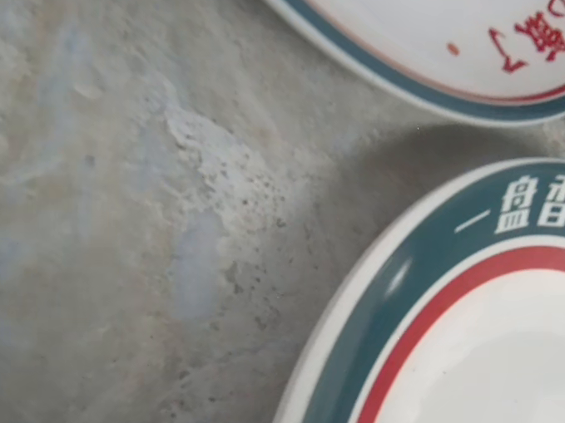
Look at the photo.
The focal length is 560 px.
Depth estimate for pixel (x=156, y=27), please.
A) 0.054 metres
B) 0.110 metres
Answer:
B
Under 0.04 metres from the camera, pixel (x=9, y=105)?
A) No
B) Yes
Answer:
A
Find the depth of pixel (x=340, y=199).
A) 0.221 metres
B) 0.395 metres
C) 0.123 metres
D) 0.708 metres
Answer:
C
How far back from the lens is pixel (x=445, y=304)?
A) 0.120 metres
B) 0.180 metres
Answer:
A
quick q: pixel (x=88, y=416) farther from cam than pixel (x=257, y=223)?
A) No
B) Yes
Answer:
A
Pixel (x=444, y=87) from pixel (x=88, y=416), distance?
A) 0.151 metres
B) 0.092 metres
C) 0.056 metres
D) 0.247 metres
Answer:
B
